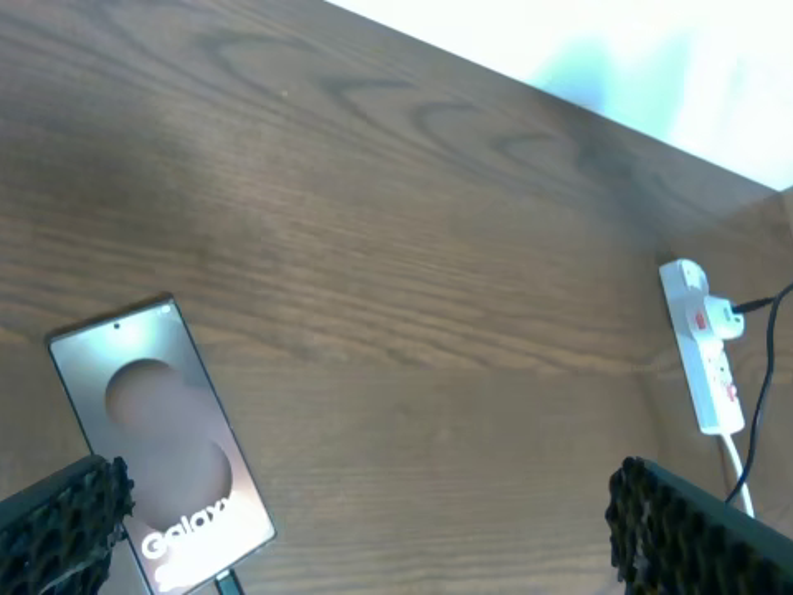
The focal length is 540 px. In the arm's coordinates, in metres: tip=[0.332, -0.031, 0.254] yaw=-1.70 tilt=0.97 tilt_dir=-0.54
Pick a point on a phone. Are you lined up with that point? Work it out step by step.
Phone: at (141, 394)
Where the gripper would land if lowered straight down: (138, 511)
Error right in the picture: about -0.010 m
Error up in the picture: about 0.064 m
Picture right, in the arm's axes = (cos(yaw), sin(yaw)) = (cos(-1.70), sin(-1.70)) = (-0.129, -0.992)
Picture up, in the arm's axes = (-sin(yaw), cos(yaw)) = (0.992, -0.129)
Move = error right * picture right + error up * picture up = -0.010 * (-0.129, -0.992) + 0.064 * (0.992, -0.129) = (0.065, 0.002) m
Target = tip + move = (0.332, -0.031) + (0.065, 0.002) = (0.397, -0.029) m
Distance to move = sqrt(0.065^2 + 0.002^2) = 0.065 m
Lined up (within 0.02 m)? 0.065 >= 0.02, so no
